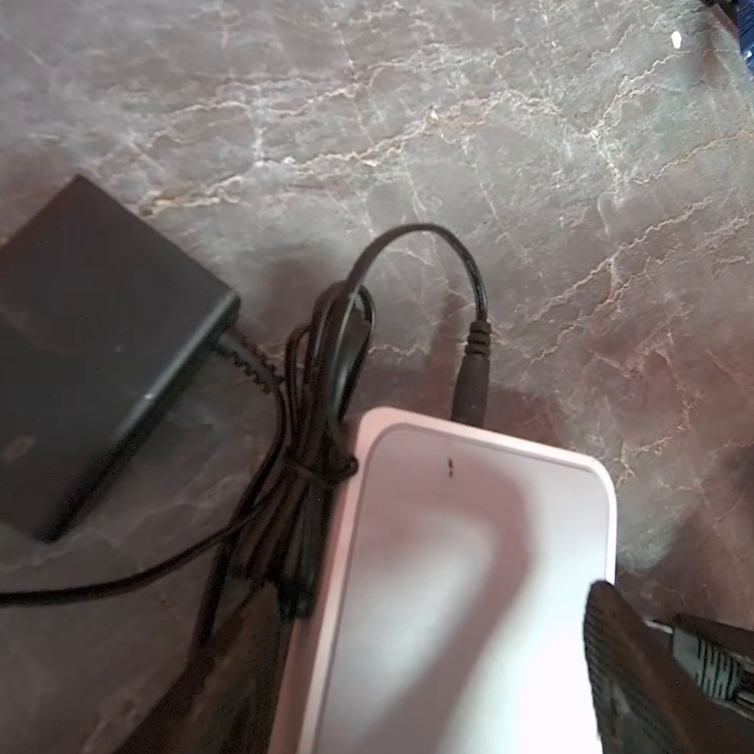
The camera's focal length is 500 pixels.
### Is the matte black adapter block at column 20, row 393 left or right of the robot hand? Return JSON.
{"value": "left"}

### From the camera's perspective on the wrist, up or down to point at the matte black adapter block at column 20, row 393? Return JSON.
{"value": "up"}

